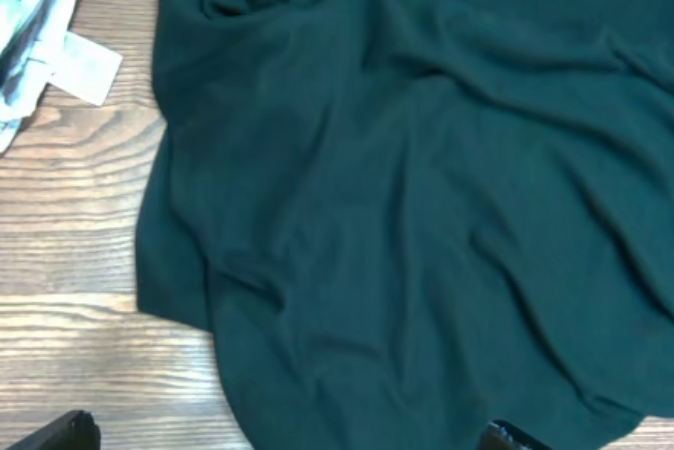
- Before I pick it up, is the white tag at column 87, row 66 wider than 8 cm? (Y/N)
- N
